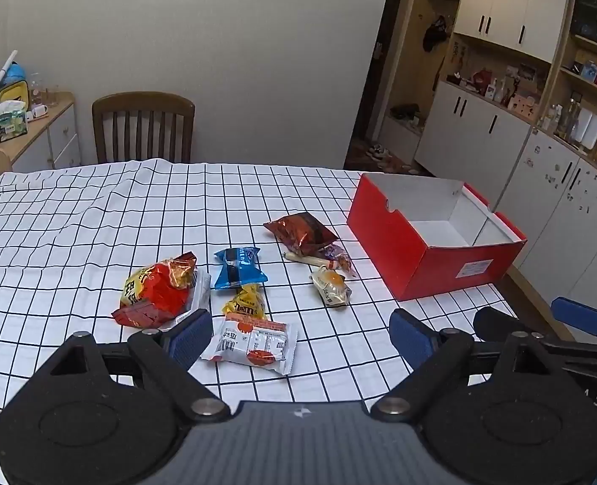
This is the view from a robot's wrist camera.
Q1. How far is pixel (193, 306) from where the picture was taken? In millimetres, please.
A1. ~340mm.

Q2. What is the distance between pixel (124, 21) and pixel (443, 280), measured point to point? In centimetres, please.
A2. ~130.2cm.

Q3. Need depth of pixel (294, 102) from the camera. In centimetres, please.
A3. ~129.4cm.

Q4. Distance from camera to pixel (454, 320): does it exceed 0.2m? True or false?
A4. True.

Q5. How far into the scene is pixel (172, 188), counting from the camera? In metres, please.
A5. ~0.582m.

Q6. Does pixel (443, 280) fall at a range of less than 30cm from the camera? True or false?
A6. False.

